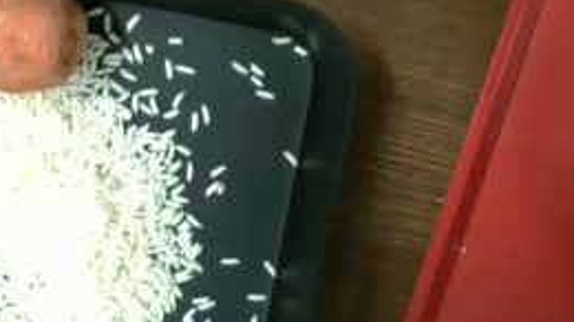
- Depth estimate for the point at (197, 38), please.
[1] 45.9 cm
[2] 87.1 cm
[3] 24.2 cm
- [3] 24.2 cm
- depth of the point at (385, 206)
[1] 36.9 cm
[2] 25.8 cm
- [2] 25.8 cm
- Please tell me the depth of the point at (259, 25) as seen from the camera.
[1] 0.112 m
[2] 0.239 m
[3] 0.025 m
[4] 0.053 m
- [2] 0.239 m
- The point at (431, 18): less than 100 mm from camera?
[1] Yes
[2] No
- [2] No
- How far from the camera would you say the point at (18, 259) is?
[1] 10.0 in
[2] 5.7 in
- [1] 10.0 in
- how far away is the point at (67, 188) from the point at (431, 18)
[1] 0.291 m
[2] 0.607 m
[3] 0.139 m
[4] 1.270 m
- [3] 0.139 m
